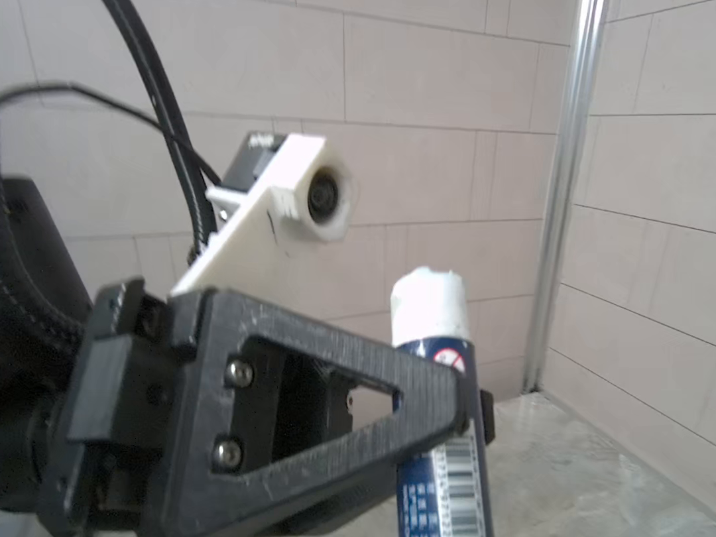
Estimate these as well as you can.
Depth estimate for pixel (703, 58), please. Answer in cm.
56 centimetres or so.
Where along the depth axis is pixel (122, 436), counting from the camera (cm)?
Close to 12 centimetres.
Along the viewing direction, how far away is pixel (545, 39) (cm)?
It's 72 centimetres away.
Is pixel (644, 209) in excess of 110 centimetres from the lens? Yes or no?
No.
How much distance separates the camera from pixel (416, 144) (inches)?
It's about 27 inches away.
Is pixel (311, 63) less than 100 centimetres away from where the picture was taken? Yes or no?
Yes.
